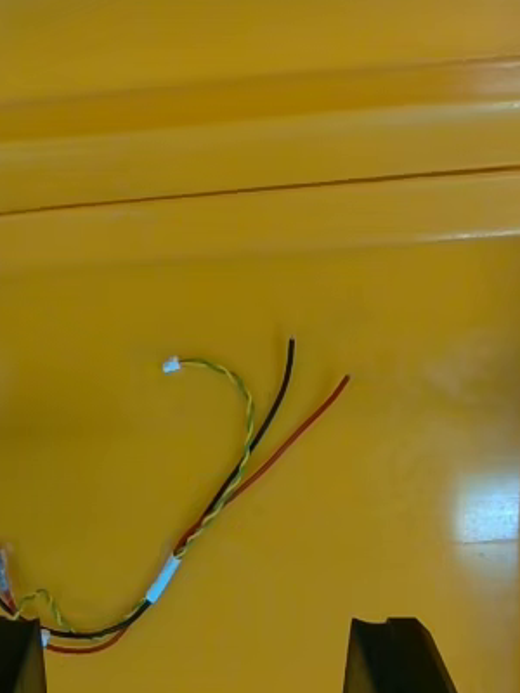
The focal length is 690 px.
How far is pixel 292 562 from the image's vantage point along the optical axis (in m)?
0.274

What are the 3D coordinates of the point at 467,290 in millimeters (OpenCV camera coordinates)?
(68, -19, 232)

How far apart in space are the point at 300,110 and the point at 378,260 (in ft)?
0.277

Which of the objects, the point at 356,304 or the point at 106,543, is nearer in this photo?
the point at 356,304

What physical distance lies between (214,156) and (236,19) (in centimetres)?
7.1

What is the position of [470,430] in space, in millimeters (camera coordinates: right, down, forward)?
(75, 30, 254)

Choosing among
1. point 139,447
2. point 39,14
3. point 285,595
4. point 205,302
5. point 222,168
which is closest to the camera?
point 222,168

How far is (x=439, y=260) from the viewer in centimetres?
22.7

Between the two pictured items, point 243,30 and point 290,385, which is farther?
point 290,385

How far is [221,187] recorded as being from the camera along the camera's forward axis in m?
0.149

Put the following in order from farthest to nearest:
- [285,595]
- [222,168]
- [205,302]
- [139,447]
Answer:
[285,595], [139,447], [205,302], [222,168]

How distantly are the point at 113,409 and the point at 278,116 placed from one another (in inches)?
5.22

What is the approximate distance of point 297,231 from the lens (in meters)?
0.154

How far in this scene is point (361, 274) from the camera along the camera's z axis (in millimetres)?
227

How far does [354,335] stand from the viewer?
23.6cm

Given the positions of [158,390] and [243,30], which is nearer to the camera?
[243,30]

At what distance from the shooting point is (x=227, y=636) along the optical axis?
28.8 cm

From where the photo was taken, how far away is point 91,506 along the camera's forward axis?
258mm

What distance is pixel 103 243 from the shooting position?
0.152 m

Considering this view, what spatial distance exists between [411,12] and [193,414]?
5.77 inches

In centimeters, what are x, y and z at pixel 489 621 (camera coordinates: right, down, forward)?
(9.3, 11.1, 29.3)

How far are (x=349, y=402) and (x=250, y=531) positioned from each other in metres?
0.065

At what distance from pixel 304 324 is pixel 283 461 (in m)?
0.054
